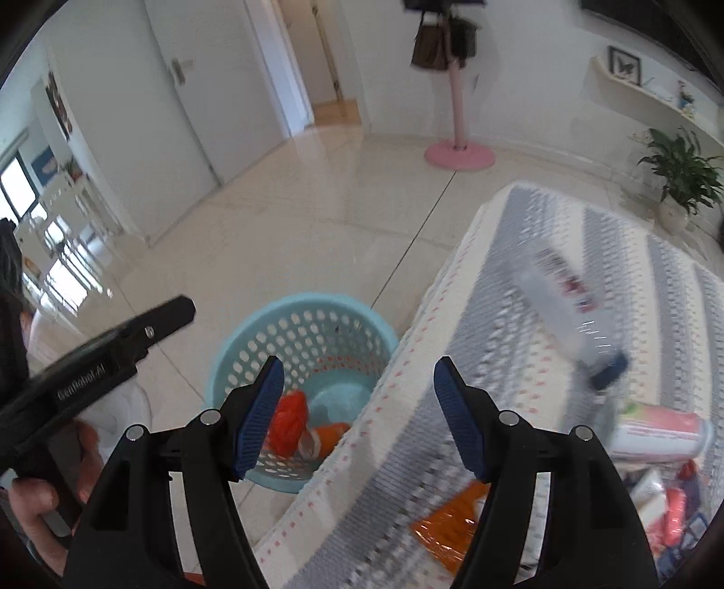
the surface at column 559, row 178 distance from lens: 100.3 centimetres
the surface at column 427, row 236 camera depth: 91.0 centimetres
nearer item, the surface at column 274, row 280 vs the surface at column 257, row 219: The surface at column 274, row 280
